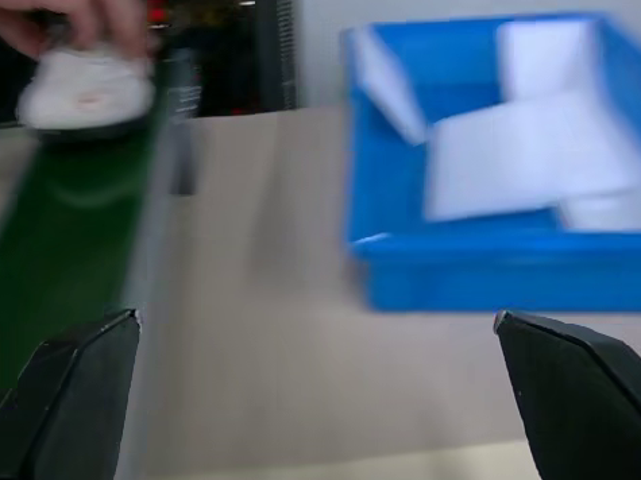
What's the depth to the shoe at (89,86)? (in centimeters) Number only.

31.4

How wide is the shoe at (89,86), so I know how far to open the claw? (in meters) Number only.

0.075

